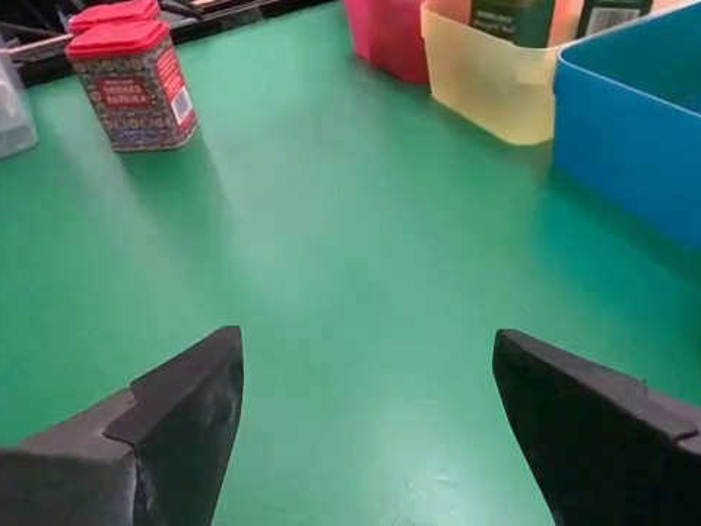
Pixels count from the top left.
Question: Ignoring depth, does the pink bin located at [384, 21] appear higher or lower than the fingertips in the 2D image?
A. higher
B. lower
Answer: A

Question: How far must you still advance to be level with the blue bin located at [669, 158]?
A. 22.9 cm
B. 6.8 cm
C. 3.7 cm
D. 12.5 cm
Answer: D

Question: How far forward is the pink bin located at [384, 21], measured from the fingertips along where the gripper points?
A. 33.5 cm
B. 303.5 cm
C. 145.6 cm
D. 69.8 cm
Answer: A

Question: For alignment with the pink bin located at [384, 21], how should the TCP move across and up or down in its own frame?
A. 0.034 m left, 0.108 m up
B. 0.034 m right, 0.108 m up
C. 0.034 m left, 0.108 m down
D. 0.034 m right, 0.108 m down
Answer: B

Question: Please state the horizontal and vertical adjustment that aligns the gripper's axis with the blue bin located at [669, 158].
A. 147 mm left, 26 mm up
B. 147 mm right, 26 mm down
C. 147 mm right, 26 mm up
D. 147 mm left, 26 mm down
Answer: C

